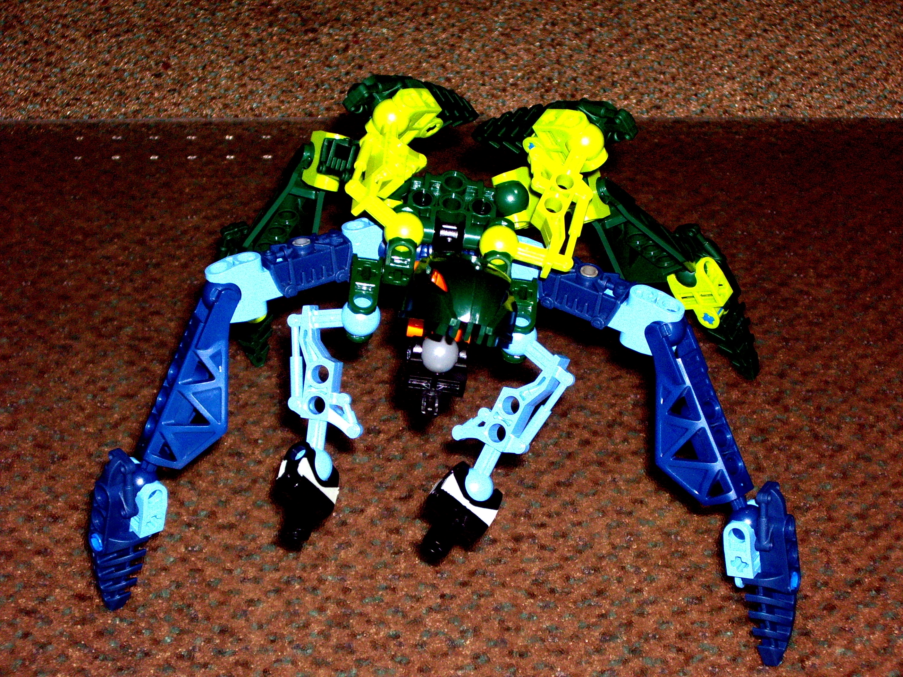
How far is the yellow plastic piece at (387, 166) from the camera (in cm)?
65.9
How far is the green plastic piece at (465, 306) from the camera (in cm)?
63.3
